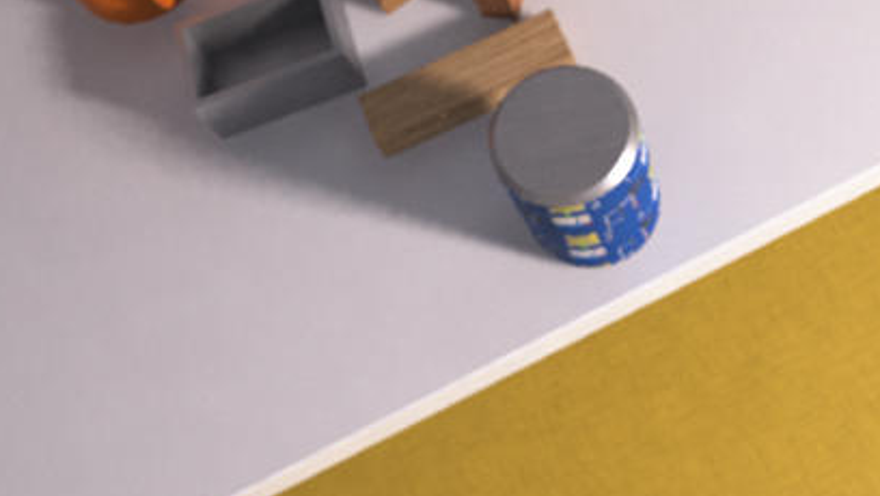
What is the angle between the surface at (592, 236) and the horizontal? 90°
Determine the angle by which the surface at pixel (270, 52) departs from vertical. 90°
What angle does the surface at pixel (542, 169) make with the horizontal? 0°
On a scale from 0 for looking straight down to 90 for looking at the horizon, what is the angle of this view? 23°
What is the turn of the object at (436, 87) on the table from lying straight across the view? 21°
